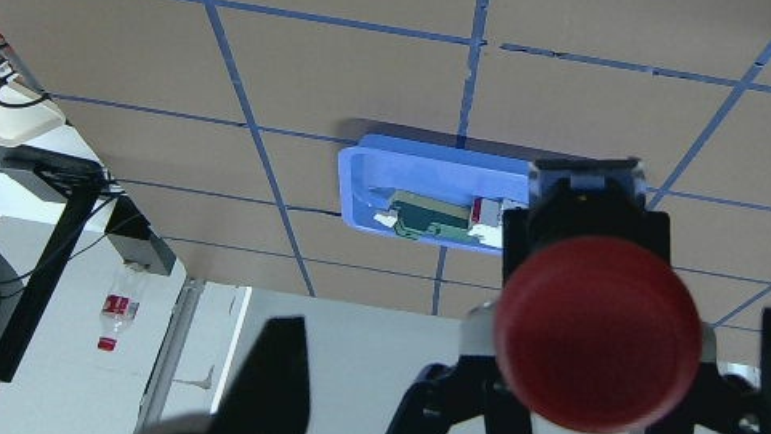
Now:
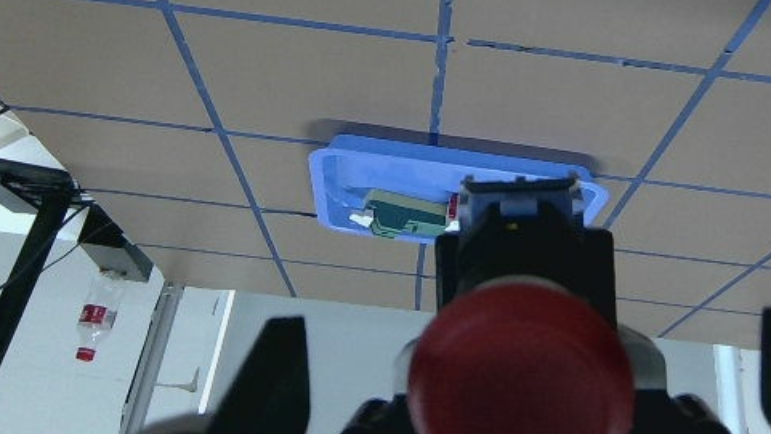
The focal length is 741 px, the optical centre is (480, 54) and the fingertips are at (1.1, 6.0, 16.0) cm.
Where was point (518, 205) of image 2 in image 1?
[587, 181]
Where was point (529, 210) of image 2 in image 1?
[597, 185]
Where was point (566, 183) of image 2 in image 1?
[630, 163]
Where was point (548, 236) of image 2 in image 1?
[615, 209]
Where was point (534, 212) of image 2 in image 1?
[602, 187]
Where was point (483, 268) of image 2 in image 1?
[558, 231]
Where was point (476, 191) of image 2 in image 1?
[545, 168]
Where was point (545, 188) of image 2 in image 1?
[611, 166]
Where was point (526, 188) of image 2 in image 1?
[593, 166]
